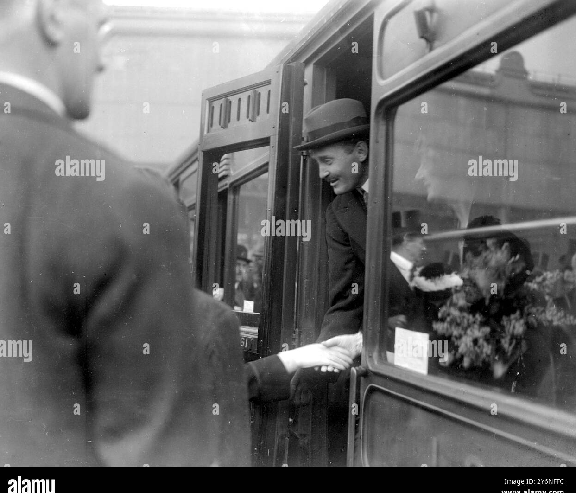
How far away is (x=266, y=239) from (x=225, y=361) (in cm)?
73

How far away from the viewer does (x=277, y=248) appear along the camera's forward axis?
2.14 metres

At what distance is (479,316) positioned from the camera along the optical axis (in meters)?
1.43

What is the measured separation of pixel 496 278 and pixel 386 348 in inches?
19.7

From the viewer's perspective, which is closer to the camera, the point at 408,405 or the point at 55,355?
the point at 55,355

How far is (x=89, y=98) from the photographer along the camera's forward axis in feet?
4.57

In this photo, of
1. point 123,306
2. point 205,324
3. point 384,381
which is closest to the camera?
point 123,306

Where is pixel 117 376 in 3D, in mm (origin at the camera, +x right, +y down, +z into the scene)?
(-376, 287, 1266)

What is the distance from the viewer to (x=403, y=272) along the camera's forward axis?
1732mm

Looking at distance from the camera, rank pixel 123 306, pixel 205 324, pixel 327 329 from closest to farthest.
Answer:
pixel 123 306 → pixel 205 324 → pixel 327 329

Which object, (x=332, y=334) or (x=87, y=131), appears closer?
(x=87, y=131)

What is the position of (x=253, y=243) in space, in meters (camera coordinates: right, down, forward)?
(-0.14, -0.01, 2.27)

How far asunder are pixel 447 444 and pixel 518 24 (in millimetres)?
1006

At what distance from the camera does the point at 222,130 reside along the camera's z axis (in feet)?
6.82

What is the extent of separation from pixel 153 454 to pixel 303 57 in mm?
1582

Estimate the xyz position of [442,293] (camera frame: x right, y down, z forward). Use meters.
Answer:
(0.42, 0.13, 1.56)

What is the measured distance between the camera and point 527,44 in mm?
1257

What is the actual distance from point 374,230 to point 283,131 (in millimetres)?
531

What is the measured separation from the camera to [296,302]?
7.16 feet

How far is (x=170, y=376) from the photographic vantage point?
137 cm

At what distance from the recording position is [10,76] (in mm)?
1256

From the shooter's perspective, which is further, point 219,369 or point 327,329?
point 327,329

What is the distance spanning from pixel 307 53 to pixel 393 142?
0.64 meters
